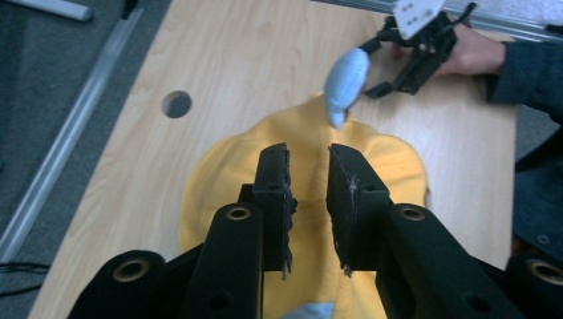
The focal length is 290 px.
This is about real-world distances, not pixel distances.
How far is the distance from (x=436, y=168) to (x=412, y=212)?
0.40 metres

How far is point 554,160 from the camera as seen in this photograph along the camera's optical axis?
1.740 feet

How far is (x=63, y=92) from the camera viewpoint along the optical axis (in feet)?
3.93

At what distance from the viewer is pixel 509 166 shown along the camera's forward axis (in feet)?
1.36

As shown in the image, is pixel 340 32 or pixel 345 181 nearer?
pixel 345 181

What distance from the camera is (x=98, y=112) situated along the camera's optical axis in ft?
3.81

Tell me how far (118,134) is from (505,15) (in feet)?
5.12

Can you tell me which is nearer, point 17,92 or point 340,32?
point 340,32

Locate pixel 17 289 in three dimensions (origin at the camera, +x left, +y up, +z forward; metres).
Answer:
(0.899, -0.441, 0.979)

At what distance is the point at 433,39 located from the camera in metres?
0.35

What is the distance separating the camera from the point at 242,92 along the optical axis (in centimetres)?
46.9

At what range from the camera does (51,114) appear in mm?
1169

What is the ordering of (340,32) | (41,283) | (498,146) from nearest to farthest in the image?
(498,146) < (340,32) < (41,283)

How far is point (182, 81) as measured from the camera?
18.91 inches

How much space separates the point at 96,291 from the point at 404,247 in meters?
0.06

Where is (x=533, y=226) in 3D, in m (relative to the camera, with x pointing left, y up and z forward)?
(-0.374, -0.099, 0.425)

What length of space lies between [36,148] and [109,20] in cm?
63.8

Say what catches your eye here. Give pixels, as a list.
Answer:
- hat (219, 180)
